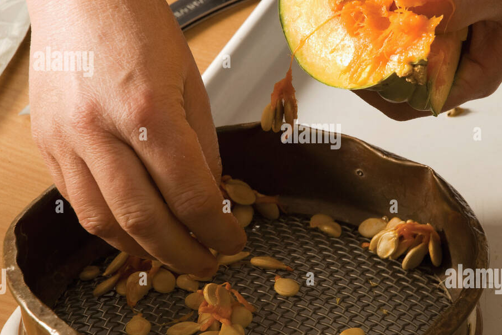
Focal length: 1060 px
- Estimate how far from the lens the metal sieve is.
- ~62.4 centimetres
